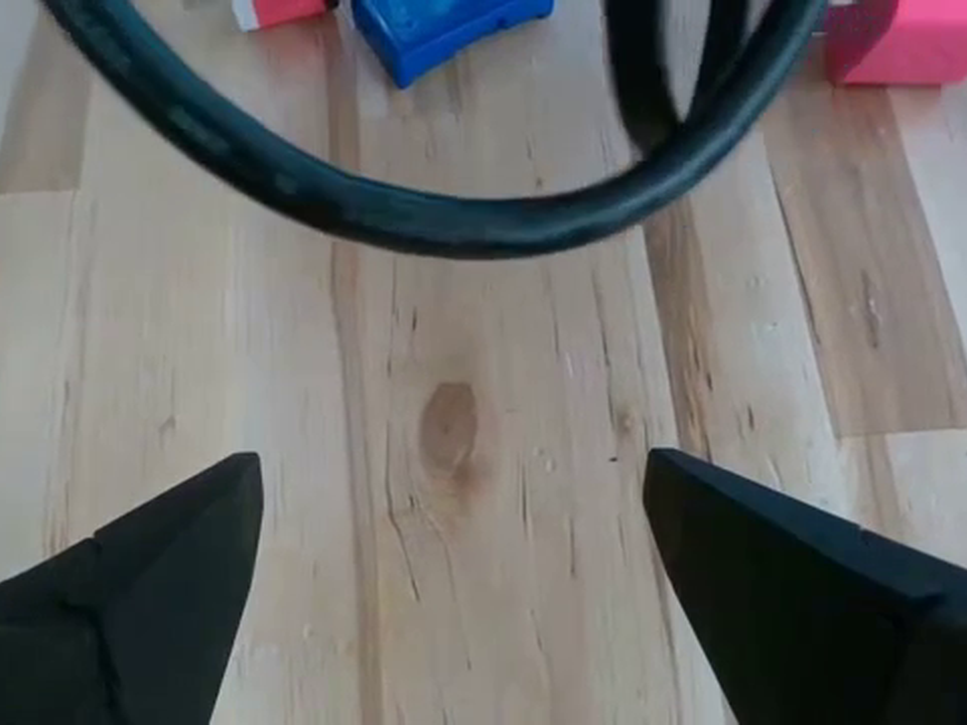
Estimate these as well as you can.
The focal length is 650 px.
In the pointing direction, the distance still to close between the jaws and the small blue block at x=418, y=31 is 13.9 centimetres.
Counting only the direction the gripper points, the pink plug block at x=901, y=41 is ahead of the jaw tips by 12.0 centimetres.
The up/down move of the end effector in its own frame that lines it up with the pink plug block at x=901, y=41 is 7.9 centimetres up.
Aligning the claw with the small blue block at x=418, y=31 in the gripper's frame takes 0.7 centimetres left and 8.3 centimetres up.
